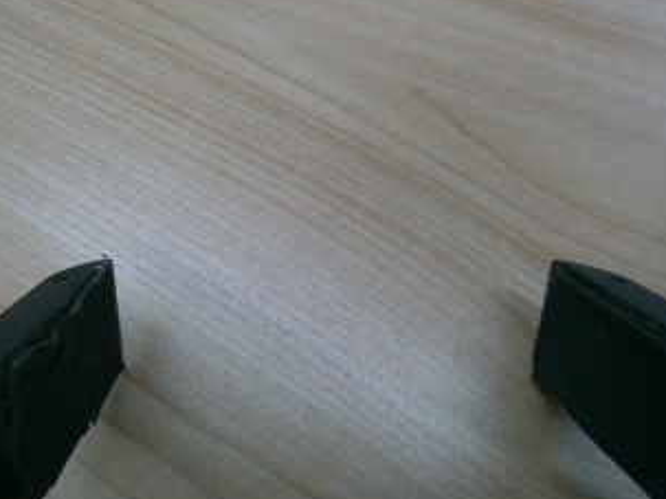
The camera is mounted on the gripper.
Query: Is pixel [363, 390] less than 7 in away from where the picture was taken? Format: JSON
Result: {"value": true}
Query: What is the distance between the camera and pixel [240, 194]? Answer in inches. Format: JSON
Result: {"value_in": 4.6}
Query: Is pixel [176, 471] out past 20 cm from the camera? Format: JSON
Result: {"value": false}
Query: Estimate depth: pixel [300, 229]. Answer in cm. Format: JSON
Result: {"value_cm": 11.4}
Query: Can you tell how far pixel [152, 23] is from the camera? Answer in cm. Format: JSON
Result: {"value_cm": 13.7}
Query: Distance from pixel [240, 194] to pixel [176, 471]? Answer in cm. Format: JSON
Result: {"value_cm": 6.3}
